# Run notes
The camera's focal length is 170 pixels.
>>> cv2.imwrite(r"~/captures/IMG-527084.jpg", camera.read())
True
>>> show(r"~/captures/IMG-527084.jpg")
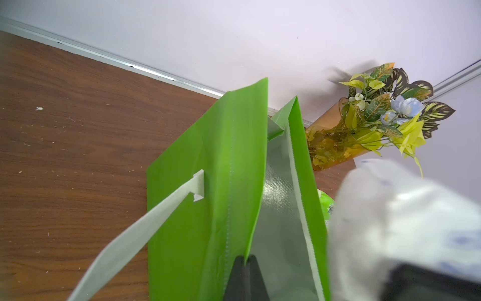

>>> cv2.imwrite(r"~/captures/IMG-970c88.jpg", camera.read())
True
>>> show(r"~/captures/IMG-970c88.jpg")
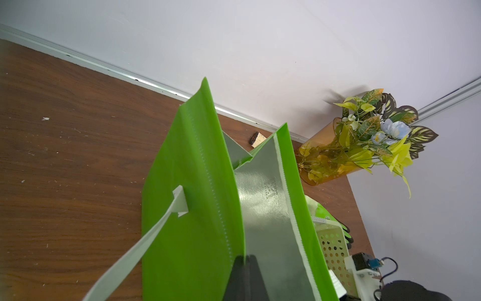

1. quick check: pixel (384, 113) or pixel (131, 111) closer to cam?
Pixel (131, 111)
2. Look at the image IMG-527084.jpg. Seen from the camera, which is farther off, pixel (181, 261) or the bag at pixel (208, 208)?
Pixel (181, 261)
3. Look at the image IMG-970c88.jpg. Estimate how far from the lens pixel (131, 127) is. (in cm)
35.9cm
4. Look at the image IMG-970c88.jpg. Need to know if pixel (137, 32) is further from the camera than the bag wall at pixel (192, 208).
Yes
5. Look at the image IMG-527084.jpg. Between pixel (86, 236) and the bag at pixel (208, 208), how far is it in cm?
25.4cm
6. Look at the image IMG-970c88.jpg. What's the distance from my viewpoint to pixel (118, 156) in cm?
32.3cm
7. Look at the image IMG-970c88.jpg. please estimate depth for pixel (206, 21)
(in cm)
34.5cm
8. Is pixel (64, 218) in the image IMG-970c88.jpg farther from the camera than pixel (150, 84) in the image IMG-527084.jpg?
No
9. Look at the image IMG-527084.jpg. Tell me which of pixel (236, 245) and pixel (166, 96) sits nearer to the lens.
Pixel (236, 245)
